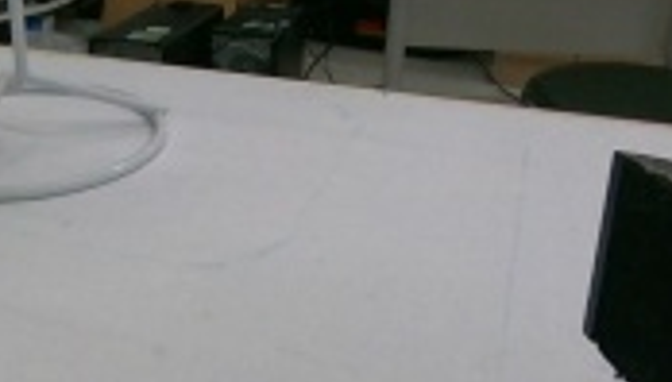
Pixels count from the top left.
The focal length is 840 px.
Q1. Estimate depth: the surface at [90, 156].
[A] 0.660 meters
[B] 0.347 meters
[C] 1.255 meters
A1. [B]

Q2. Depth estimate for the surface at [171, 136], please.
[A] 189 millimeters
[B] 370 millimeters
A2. [B]

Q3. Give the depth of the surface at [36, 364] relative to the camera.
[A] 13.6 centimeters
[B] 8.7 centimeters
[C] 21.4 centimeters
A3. [C]

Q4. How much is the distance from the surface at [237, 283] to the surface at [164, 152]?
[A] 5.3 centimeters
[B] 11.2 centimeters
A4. [B]

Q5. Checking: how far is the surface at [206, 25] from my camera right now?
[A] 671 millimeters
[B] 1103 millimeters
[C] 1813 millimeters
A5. [C]

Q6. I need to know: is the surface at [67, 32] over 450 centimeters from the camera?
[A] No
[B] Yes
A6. [A]

